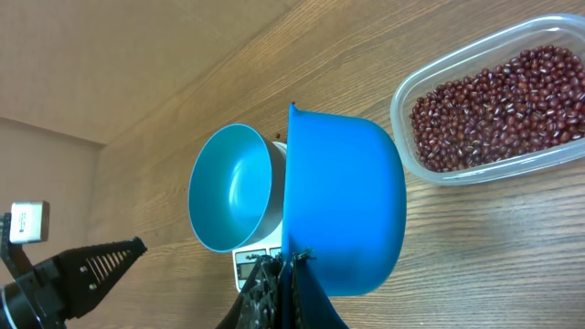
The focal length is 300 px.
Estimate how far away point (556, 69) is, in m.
0.243
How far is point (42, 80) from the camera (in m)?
0.665
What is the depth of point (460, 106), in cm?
28.2
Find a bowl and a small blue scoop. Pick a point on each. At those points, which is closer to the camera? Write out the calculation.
Bowl: at (555, 28), depth ≈ 23.1 cm
Small blue scoop: at (344, 222), depth ≈ 9.7 cm
Depths: 9.7 < 23.1
Answer: small blue scoop
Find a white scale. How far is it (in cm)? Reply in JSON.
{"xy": [267, 247], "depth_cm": 42.4}
